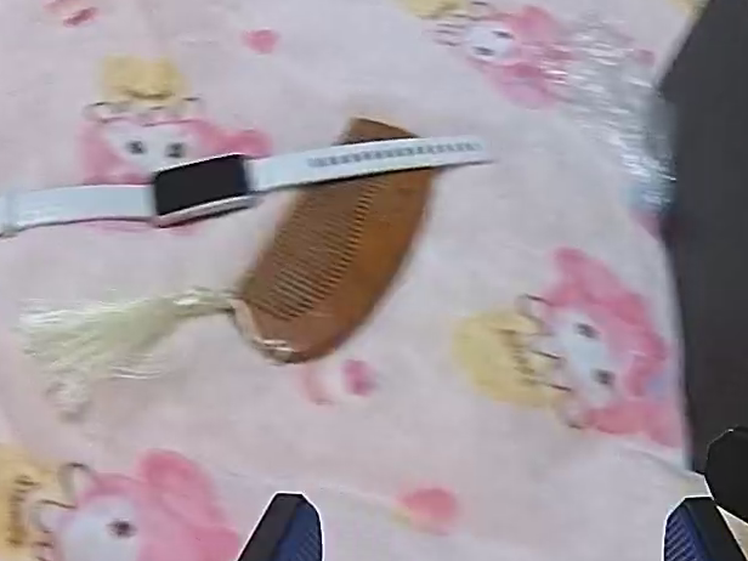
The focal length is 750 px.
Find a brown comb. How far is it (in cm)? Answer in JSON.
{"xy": [339, 249], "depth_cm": 28.9}
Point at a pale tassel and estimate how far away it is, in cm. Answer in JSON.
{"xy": [89, 343], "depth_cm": 23.4}
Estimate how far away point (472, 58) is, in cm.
37.6
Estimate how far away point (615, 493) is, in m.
0.270
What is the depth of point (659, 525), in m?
0.268
